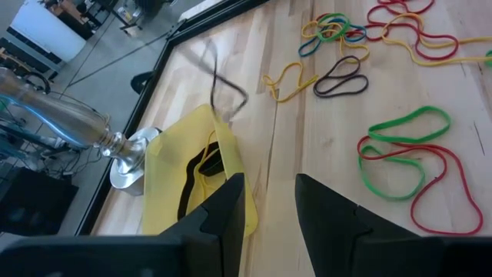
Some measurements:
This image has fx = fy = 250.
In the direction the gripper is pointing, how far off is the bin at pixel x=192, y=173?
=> 24.2 centimeters
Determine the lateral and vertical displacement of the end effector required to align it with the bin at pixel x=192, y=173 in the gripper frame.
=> Left by 9.6 centimeters; down by 12.0 centimeters
